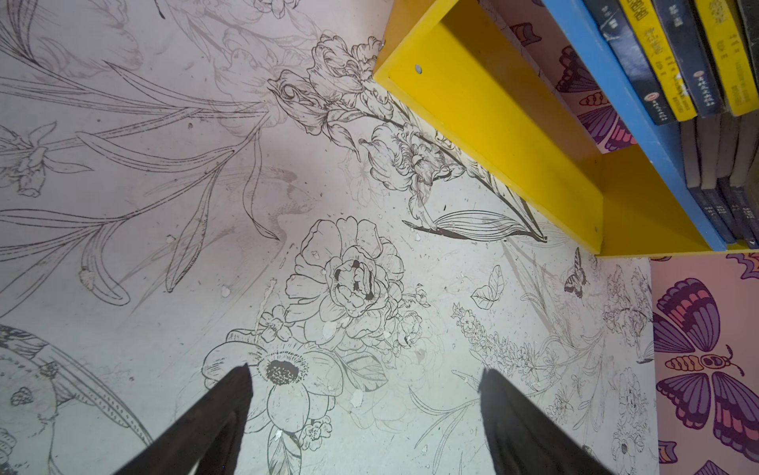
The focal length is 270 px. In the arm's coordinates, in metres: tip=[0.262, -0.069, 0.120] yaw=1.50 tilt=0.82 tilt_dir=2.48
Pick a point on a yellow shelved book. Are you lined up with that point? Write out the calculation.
Yellow shelved book: pixel (662, 70)
Where the gripper would land if lowered straight down: (278, 336)
Gap right in the image ≈ 0.224 m
Gap up in the image ≈ 0.176 m
Image right, in the arm's axes = (cos(yaw), sin(yaw)) = (cos(1.50), sin(1.50)) = (0.071, 0.997)
Image up, in the arm's axes = (-sin(yaw), cos(yaw)) = (-0.997, 0.071)
Move = gap right × image right + gap up × image up = 0.224 × (0.071, 0.997) + 0.176 × (-0.997, 0.071) = (-0.160, 0.236) m
New position = tip + move = (0.262, -0.069) + (-0.160, 0.236) = (0.102, 0.167) m
Distance to move = √((-0.160)² + 0.236²) = 0.285 m
Lined up (within 0.02 m)? 0.285 ≥ 0.02, so no
